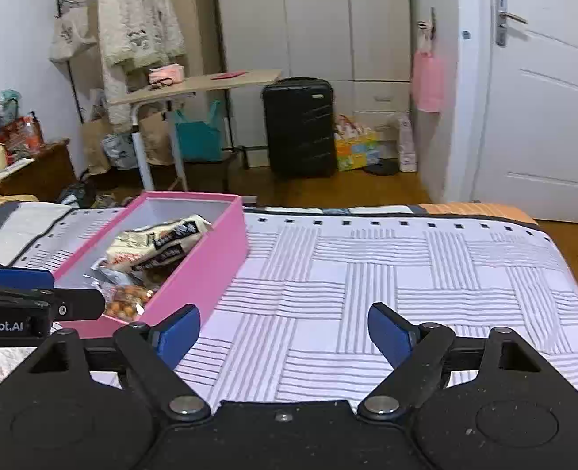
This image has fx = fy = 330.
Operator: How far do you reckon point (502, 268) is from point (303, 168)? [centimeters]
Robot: About 137.9 centimeters
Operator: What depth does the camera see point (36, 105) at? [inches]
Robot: About 50.8 inches
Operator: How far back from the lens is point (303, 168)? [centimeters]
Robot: About 174.4 centimeters
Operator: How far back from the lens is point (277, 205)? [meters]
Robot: About 1.573 meters
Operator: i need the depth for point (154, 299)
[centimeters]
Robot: About 32.6 centimeters
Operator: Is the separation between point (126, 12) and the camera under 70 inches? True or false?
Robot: True
